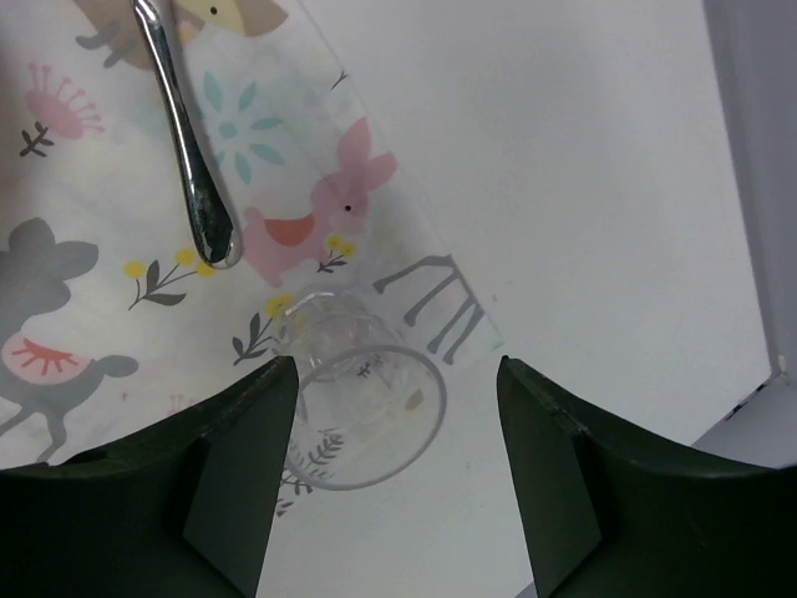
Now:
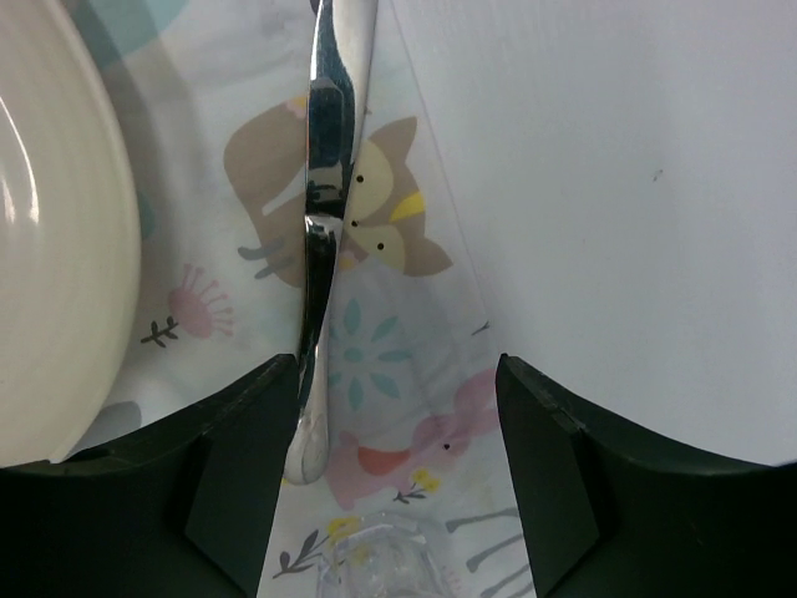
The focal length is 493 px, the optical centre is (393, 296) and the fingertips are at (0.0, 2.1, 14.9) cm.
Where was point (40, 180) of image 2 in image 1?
out of view
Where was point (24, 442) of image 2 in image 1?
out of view
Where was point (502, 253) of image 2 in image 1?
out of view
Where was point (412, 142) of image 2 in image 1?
out of view
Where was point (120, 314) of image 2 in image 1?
out of view
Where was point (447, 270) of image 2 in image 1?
[285, 23]
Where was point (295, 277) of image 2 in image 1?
[143, 60]
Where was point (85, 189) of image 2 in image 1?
out of view
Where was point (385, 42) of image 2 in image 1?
out of view
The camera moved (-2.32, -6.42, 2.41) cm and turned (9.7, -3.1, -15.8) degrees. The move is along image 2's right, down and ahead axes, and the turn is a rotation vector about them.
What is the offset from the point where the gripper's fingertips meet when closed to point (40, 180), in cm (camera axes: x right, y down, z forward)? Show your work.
Match in image 1: out of view, so can't triangulate
Depth by eye ~ 13.1 cm
Right of the camera ~ -9.5 cm
Down from the camera ~ -3.2 cm
From the fingertips = (right, down, depth) - fingertips = (-9.5, -3.2, 13.1) - (0.0, 2.1, 14.9) = (-9.5, -5.3, -1.8) cm
Between the fingers? no
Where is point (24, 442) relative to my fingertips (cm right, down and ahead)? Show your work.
Match in image 1: out of view, so can't triangulate
Depth by eye ~ 15.4 cm
Right of the camera ~ -11.7 cm
Down from the camera ~ 4.6 cm
From the fingertips = (right, down, depth) - fingertips = (-11.7, 4.6, 15.4) - (0.0, 2.1, 14.9) = (-11.7, 2.5, 0.5) cm
Between the fingers? no
